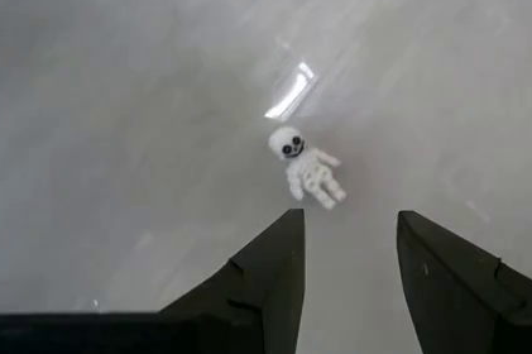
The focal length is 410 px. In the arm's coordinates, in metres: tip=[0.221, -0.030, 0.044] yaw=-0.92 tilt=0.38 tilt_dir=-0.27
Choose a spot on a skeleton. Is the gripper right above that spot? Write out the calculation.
Skeleton: at (306, 163)
Spot straight below the gripper: (304, 193)
Error right in the picture ≈ 0.000 m
Error up in the picture ≈ 0.011 m
Picture right, in the arm's axes = (cos(yaw), sin(yaw)) = (cos(-0.92), sin(-0.92)) = (0.606, -0.796)
Picture up, in the arm's axes = (-sin(yaw), cos(yaw)) = (0.796, 0.606)
Move = error right × picture right + error up × picture up = 0.000 × (0.606, -0.796) + 0.011 × (0.796, 0.606) = (0.009, 0.007) m
Goal = tip + move = (0.221, -0.030) + (0.009, 0.007) = (0.230, -0.023) m
Length of the move = √(0.009² + 0.007²) = 0.011 m
Lined up (within 0.02 m)? 0.011 < 0.02, so yes
